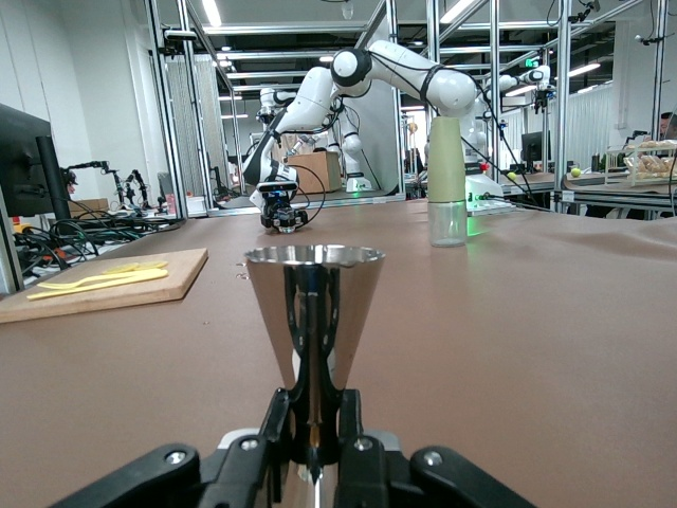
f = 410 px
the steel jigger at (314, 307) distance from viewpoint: 11.8cm
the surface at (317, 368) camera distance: 12.5cm
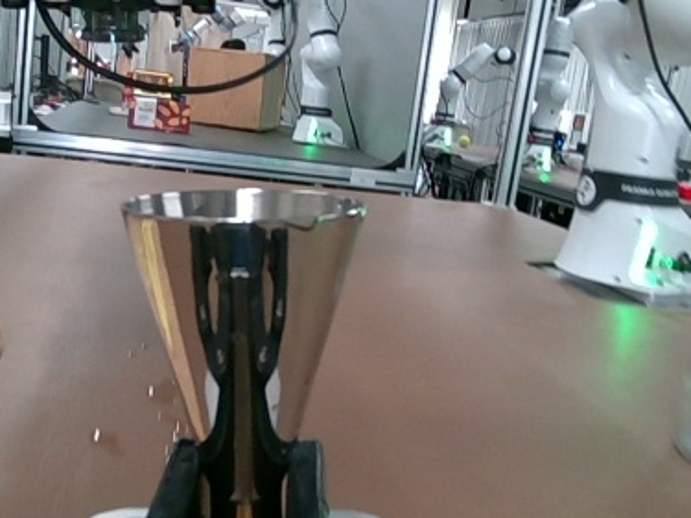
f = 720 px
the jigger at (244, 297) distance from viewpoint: 11.8cm
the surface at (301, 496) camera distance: 13.7cm
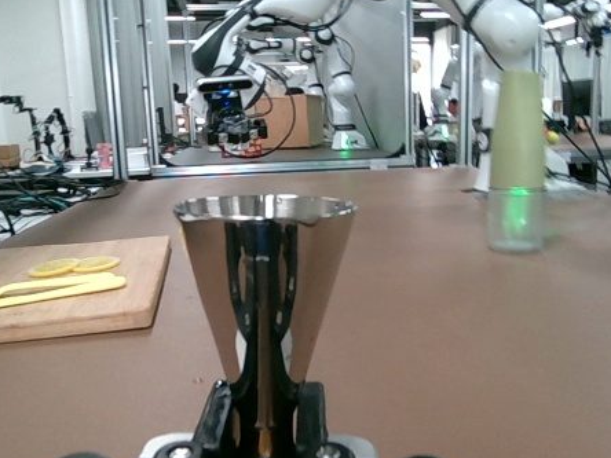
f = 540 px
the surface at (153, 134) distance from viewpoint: 239.1cm
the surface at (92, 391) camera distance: 37.2cm
